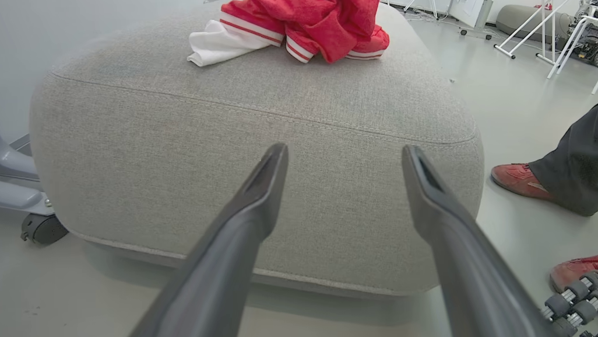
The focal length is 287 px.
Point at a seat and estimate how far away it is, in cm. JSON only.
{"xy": [254, 111], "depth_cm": 28.8}
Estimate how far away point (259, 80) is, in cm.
30.9
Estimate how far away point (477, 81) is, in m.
1.593
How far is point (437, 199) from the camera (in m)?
0.083
